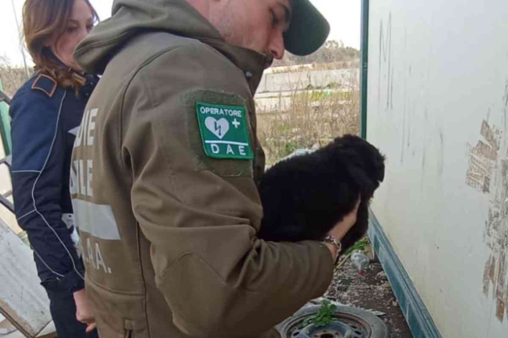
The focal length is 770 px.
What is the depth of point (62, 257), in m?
1.713
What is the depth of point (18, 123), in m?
1.731
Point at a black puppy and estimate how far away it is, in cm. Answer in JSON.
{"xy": [320, 191], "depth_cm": 132.4}
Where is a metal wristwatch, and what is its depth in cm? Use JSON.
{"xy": [337, 246], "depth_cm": 125.3}
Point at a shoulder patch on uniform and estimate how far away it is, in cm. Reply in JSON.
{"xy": [224, 131], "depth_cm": 108.7}
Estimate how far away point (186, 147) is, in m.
1.058
